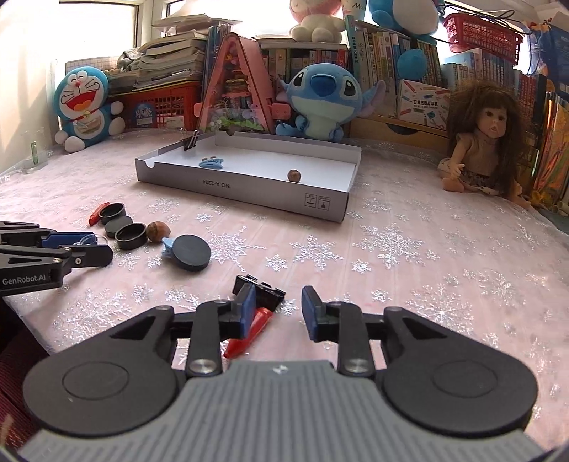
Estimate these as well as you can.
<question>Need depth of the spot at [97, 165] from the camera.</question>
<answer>Approximately 42.6 cm</answer>
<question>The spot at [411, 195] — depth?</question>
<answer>Approximately 36.0 cm</answer>
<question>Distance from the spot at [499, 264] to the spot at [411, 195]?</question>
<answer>Approximately 17.3 cm</answer>
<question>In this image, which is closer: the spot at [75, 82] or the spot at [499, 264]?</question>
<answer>The spot at [499, 264]</answer>
